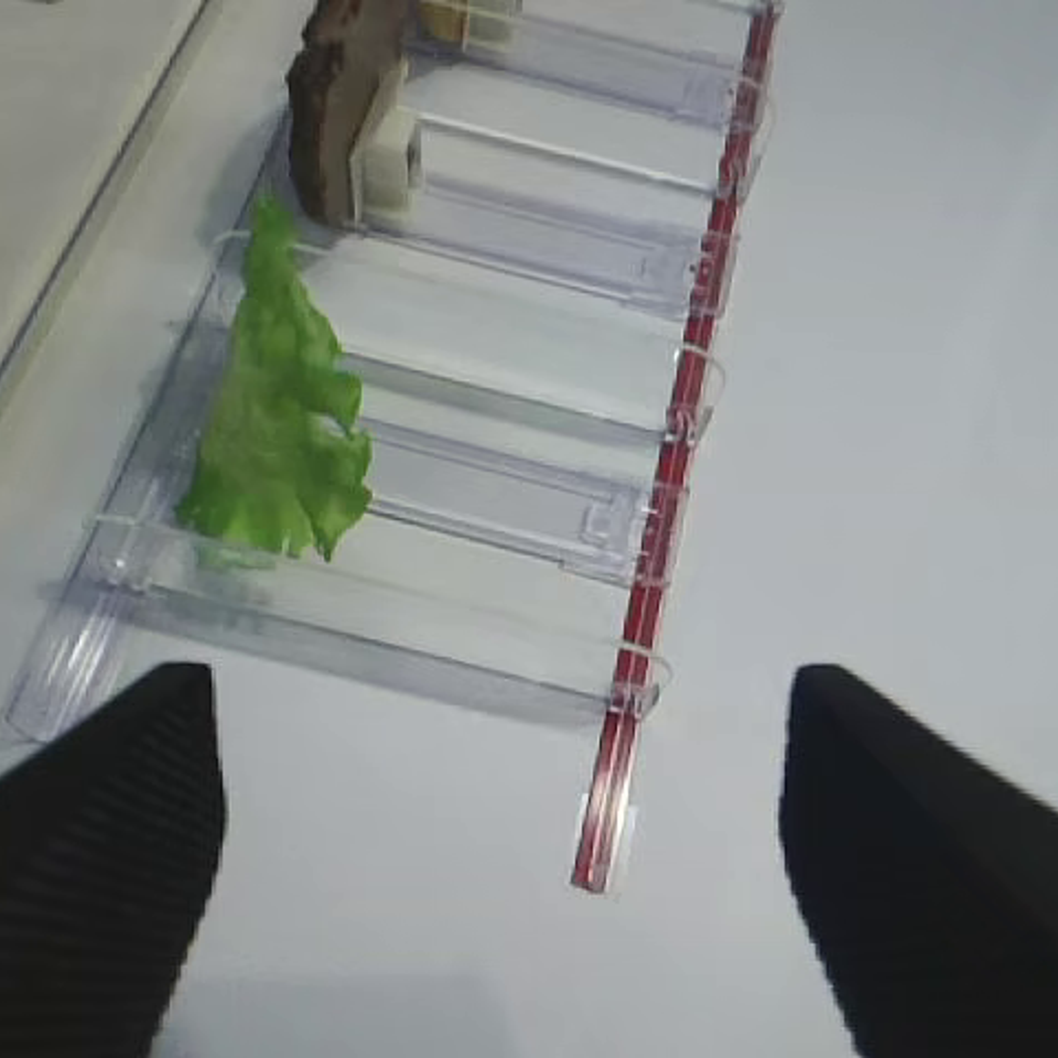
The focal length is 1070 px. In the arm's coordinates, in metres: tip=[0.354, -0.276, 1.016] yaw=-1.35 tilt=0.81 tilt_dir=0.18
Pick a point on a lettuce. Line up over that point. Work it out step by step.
Lettuce: at (281, 457)
Going straight down, the gripper lands at: (470, 886)
Gap right in the image ≈ -0.059 m
Gap up in the image ≈ 0.112 m
Image right, in the arm's axes = (cos(yaw), sin(yaw)) = (cos(-1.35), sin(-1.35)) = (0.219, -0.976)
Image up, in the arm's axes = (-sin(yaw), cos(yaw)) = (0.976, 0.219)
Move = gap right × image right + gap up × image up = -0.059 × (0.219, -0.976) + 0.112 × (0.976, 0.219) = (0.096, 0.082) m
Goal = tip + move = (0.354, -0.276) + (0.096, 0.082) = (0.450, -0.194) m
Distance to move = √(0.096² + 0.082²) = 0.126 m
Lined up already (within 0.02 m)? 0.126 ≥ 0.02, so no
